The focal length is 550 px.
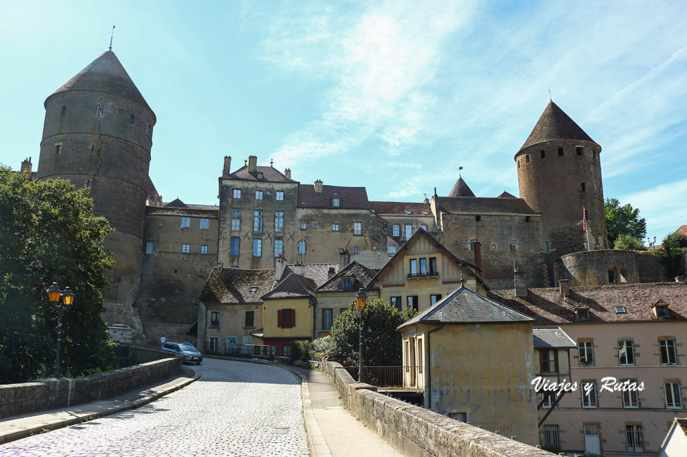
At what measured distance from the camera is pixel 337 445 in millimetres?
8633

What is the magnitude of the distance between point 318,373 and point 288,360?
7.59m

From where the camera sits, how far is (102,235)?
75.5ft

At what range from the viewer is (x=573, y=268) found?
47.7 m

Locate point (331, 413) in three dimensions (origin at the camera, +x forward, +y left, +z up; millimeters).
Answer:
(12844, 291, -4324)

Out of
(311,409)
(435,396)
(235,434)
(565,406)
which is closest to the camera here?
(235,434)

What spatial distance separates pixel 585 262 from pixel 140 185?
38610mm

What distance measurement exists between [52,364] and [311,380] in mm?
9287

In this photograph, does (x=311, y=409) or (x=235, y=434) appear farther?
(x=311, y=409)

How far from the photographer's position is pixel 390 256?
52.6 metres

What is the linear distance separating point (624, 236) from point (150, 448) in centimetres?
5213

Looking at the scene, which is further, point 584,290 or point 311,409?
point 584,290

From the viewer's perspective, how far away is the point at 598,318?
2962 cm

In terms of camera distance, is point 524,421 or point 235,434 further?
point 524,421

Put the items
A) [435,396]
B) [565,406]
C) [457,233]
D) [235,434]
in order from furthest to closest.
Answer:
[457,233] > [565,406] > [435,396] > [235,434]

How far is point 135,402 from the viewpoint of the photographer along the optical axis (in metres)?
14.1

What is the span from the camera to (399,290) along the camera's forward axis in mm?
31141

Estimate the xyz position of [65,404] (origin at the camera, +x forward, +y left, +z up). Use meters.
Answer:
(12.59, 6.39, -4.04)

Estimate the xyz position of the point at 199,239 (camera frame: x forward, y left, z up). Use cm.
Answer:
(5097, 1339, -106)

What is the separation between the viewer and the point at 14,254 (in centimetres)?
1975

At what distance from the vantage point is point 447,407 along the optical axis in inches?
744

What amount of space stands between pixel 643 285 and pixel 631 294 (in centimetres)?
122

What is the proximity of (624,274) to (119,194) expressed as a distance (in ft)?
138
